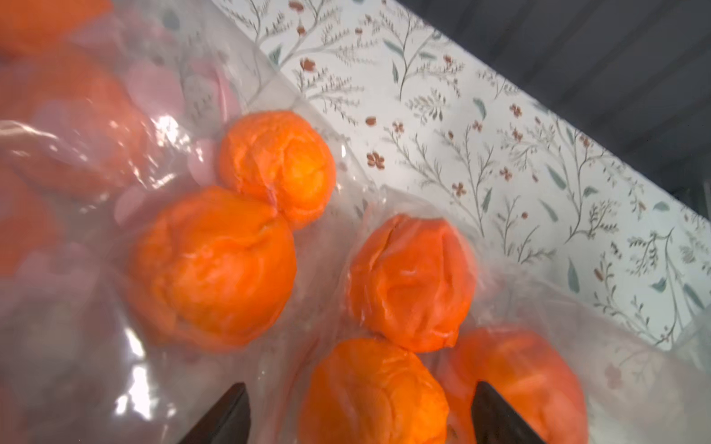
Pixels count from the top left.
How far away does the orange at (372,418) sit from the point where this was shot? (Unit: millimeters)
~124 mm
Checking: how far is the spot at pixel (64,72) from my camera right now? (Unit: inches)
~5.4 in
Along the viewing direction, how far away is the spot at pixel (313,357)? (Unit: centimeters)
~18.1 cm
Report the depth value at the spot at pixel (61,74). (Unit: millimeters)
~137 mm
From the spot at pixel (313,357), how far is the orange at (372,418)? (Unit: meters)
~0.065 m
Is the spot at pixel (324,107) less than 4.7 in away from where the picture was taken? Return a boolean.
False
